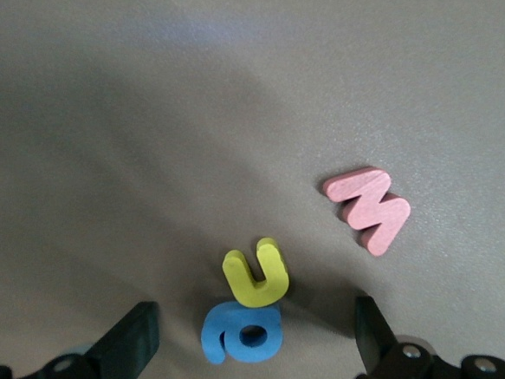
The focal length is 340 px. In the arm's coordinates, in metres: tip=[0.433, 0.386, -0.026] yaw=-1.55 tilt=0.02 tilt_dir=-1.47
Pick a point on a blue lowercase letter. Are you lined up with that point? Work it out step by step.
Blue lowercase letter: pixel (244, 334)
Where the gripper would land: (256, 302)
Offset right in the image ~ -0.004 m
Offset up in the image ~ -0.003 m
Image right, in the arm's axes = (cos(yaw), sin(yaw)) = (cos(-1.55), sin(-1.55)) = (0.021, -1.000)
Image up, in the arm's axes = (-sin(yaw), cos(yaw)) = (1.000, 0.021)
Move = offset right * image right + offset up * image up = -0.004 * (0.021, -1.000) + (-0.003) * (1.000, 0.021) = (-0.003, 0.004) m
New position = tip + move = (0.433, 0.386) + (-0.003, 0.004) = (0.430, 0.390) m
Length of the move = sqrt((-0.003)**2 + 0.004**2) = 0.005 m
Lined up (within 0.02 m)? 0.005 < 0.02, so yes
